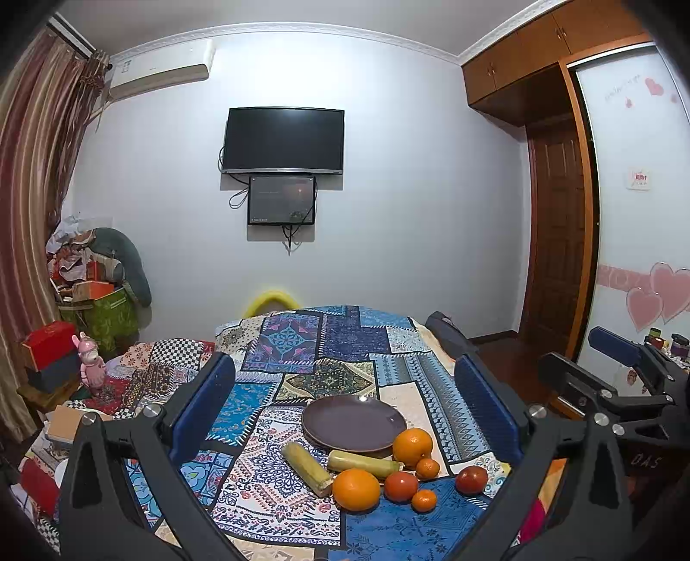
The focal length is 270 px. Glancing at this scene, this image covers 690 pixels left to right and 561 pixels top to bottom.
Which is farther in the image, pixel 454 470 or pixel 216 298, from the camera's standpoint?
pixel 216 298

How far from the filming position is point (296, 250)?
1.58m

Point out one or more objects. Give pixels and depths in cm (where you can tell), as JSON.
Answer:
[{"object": "dark brown plate", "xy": [354, 420], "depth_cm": 45.6}, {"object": "pink toy", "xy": [91, 364]}, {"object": "table", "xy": [302, 345], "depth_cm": 74.5}, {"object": "door", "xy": [556, 237], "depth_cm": 166.3}]

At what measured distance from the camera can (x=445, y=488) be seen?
275 millimetres

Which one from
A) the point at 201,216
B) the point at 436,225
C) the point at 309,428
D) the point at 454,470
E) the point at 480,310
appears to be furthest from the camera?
the point at 480,310

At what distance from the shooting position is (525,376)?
1.57 meters

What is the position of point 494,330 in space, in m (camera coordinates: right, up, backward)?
(1.350, -0.467, -2.110)

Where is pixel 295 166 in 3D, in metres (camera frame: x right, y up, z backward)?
(-0.291, 0.647, -1.421)

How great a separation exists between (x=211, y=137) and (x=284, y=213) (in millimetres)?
708

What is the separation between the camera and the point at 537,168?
175.2cm

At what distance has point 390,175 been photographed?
1.63 meters

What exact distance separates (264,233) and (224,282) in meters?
0.39

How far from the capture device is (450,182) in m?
1.74

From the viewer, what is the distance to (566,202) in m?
1.52

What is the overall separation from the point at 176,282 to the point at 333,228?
105.9 centimetres

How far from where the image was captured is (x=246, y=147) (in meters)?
1.33

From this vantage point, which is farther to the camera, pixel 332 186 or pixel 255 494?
pixel 332 186

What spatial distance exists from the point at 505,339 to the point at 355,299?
1.54 m
